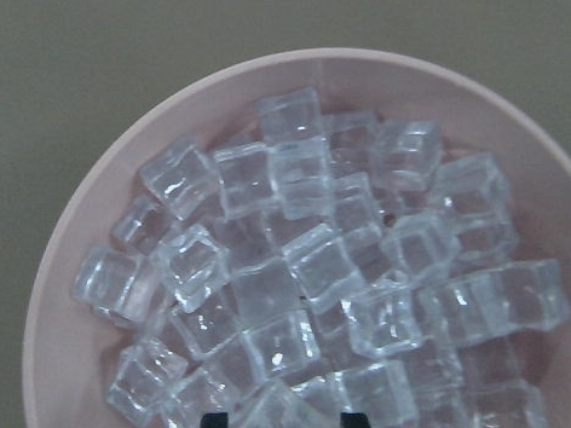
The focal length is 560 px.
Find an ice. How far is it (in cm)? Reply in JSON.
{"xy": [180, 177], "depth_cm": 21.8}
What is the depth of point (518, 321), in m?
0.205
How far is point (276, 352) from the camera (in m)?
0.213
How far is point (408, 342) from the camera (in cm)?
21.1
